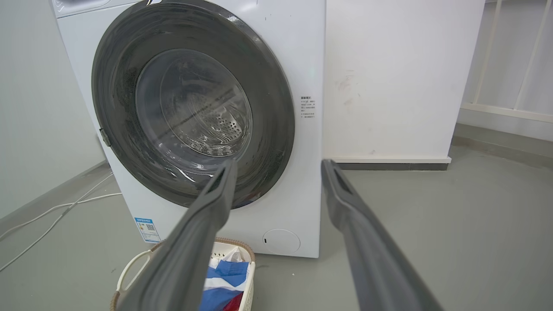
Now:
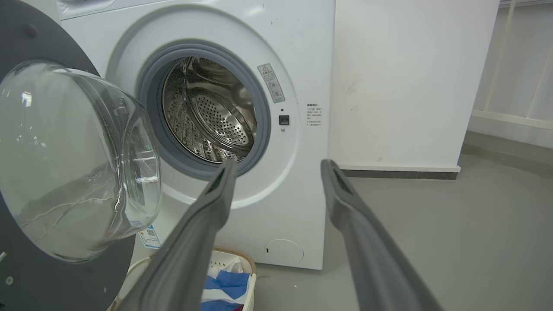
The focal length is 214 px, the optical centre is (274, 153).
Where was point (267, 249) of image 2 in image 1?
[265, 240]
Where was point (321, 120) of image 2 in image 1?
[315, 112]
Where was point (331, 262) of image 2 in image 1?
[327, 250]
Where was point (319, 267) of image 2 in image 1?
[316, 255]
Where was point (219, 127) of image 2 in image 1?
[215, 123]
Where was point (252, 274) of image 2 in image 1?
[251, 263]
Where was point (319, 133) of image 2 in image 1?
[312, 126]
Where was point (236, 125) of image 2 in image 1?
[232, 121]
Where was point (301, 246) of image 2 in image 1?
[298, 236]
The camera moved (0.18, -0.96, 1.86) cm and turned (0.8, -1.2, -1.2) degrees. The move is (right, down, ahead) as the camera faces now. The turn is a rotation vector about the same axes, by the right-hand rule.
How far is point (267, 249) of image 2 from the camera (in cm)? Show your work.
In image 1: (265, 240)
Lens distortion: small
With the camera's turn undone = (265, 240) rotated by (-0.8, 1.2, 1.2) degrees = (268, 243)
Parallax in y = 243 - 249 = -6 px, too small to triangulate
Estimated depth ≈ 62.9 cm
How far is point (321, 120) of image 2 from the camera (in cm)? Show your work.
In image 1: (315, 112)
Lens distortion: small
With the camera's turn undone = (315, 112) rotated by (-0.8, 1.2, 1.2) degrees = (320, 116)
Parallax in y = 116 - 120 = -4 px, too small to triangulate
Estimated depth ≈ 43.3 cm
